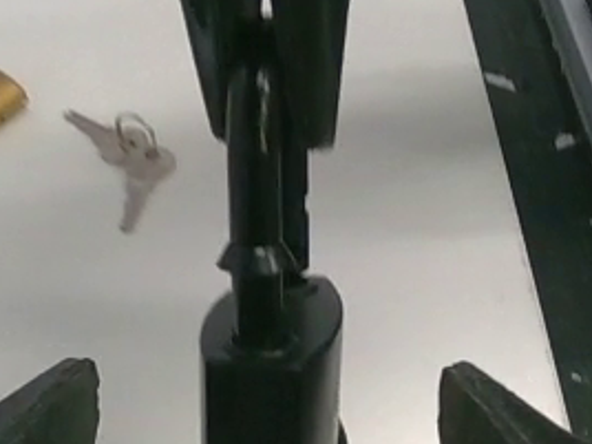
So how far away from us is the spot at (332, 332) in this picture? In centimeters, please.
14.7 centimeters.
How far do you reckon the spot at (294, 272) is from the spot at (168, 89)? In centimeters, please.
24.2 centimeters.
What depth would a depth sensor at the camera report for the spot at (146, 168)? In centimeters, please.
34.1 centimeters.
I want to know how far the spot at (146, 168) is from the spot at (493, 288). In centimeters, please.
14.1 centimeters.
